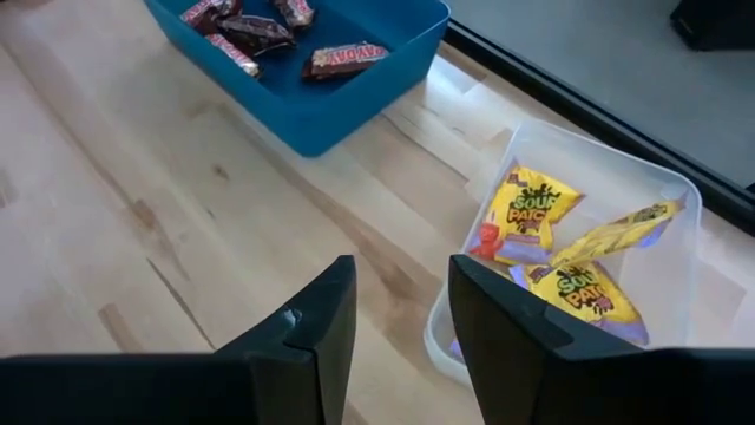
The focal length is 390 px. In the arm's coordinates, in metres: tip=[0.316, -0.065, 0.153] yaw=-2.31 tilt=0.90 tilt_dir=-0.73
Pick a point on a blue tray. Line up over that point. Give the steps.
Blue tray: pixel (310, 112)
Where the gripper would land: (396, 369)
Gap right in the image ≈ -0.060 m
Gap up in the image ≈ 0.164 m
Image right, in the arm's axes = (cos(yaw), sin(yaw)) = (cos(-2.31), sin(-2.31)) = (-0.674, -0.739)
Image up, in the arm's axes = (-sin(yaw), cos(yaw)) = (0.739, -0.674)
Move = gap right × image right + gap up × image up = -0.060 × (-0.674, -0.739) + 0.164 × (0.739, -0.674) = (0.162, -0.066) m
Goal = tip + move = (0.316, -0.065) + (0.162, -0.066) = (0.478, -0.131) m
Distance to move = √(0.162² + (-0.066)²) = 0.175 m
Lined up before the move (within 0.02 m)? 0.175 ≥ 0.02, so no
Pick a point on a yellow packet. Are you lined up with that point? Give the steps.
Yellow packet: pixel (635, 230)
Where the gripper would land: (396, 369)
Gap right in the image ≈ 0.156 m
Gap up in the image ≈ 0.076 m
Image right, in the arm's axes = (cos(yaw), sin(yaw)) = (cos(-2.31), sin(-2.31)) = (-0.674, -0.739)
Image up, in the arm's axes = (-sin(yaw), cos(yaw)) = (0.739, -0.674)
Move = gap right × image right + gap up × image up = 0.156 × (-0.674, -0.739) + 0.076 × (0.739, -0.674) = (-0.049, -0.167) m
Goal = tip + move = (0.316, -0.065) + (-0.049, -0.167) = (0.267, -0.232) m
Distance to move = √((-0.049)² + (-0.167)²) = 0.174 m
Lined up (within 0.02 m)? 0.174 ≥ 0.02, so no
